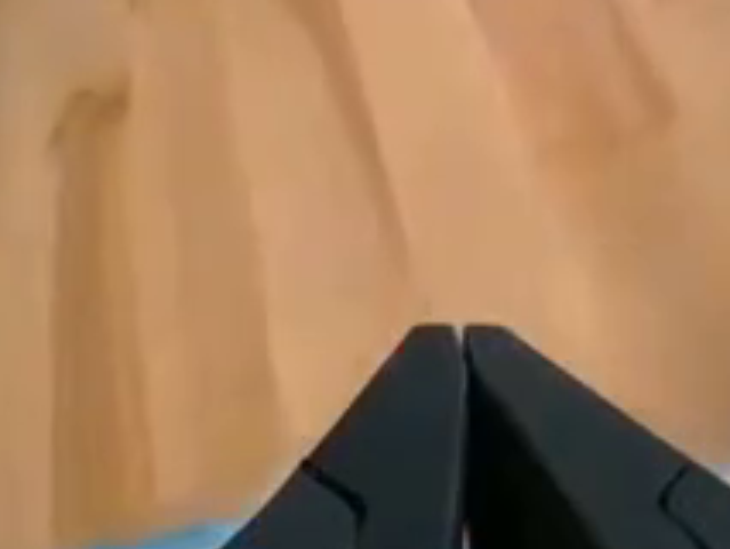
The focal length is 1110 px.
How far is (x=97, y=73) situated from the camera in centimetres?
44.1

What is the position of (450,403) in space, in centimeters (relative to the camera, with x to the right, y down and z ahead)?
(0.7, 1.0, 8.7)

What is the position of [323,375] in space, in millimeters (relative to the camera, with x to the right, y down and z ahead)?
(-11, 28, 313)

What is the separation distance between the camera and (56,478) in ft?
1.10

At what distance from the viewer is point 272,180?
366 mm

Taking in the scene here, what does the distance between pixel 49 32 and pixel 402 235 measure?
0.742 feet

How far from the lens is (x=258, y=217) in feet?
1.18

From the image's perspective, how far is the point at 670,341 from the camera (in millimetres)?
274

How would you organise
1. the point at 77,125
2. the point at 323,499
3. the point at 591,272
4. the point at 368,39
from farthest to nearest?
the point at 77,125 > the point at 368,39 > the point at 591,272 > the point at 323,499

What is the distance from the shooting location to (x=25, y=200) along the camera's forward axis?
416mm

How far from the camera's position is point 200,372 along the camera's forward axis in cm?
33.3

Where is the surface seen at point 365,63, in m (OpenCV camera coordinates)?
(0.000, -0.072, 0.377)

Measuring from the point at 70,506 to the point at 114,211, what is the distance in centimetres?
11.0

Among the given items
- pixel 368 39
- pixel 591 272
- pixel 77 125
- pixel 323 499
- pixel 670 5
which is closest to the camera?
pixel 323 499

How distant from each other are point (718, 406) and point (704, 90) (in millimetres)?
96

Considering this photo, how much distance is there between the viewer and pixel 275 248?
347 mm

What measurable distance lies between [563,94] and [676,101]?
35 mm

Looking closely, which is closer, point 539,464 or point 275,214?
point 539,464

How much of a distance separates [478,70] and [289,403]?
0.12 metres

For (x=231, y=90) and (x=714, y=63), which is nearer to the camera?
(x=714, y=63)

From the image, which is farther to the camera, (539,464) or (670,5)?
(670,5)

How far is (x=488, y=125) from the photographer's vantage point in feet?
1.11

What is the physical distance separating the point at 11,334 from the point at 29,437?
0.149 feet
